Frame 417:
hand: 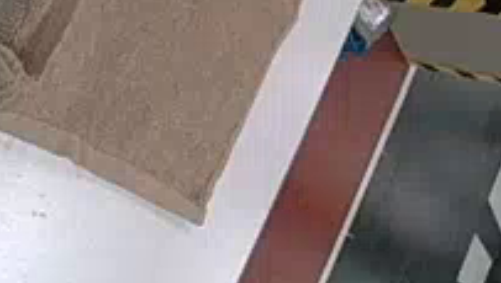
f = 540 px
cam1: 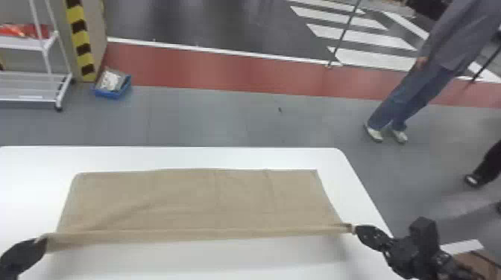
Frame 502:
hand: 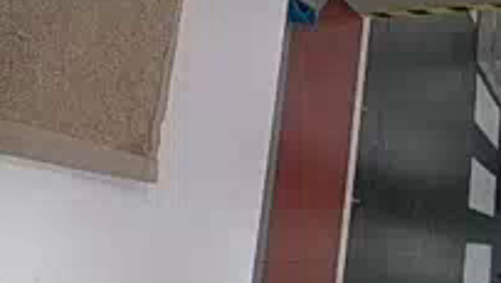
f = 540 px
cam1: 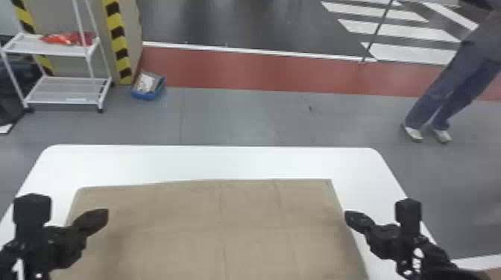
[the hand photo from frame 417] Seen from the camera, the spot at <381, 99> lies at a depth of 3.0 metres.
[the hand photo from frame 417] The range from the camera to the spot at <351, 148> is 2.9 metres.
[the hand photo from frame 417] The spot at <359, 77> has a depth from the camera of 2.7 metres.
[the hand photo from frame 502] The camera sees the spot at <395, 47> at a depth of 3.7 metres.
